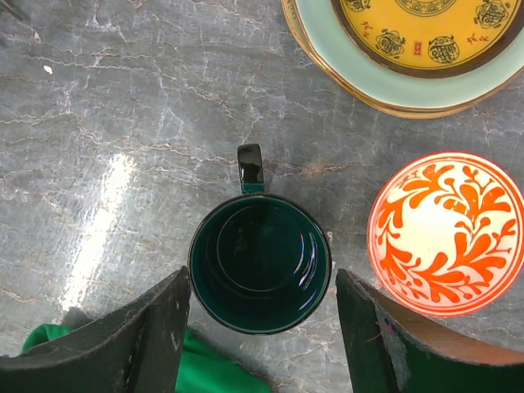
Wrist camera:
* **gripper approach distance the yellow plate at [422, 38]:** 20.5 cm
* **gripper approach distance the red-and-white patterned bowl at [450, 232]:** 10.9 cm
* **gripper approach distance the dark green ceramic mug:** 10.1 cm
